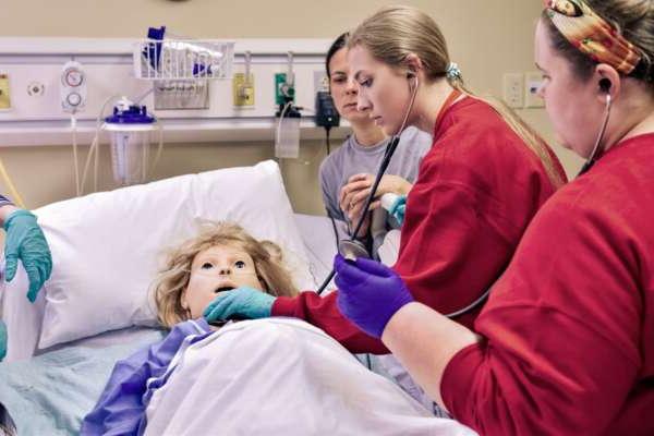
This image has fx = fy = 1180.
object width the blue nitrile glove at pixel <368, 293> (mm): 98
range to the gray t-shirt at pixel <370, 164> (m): 2.97
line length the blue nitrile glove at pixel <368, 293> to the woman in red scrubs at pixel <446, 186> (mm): 293
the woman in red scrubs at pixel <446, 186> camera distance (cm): 193
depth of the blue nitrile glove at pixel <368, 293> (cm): 173
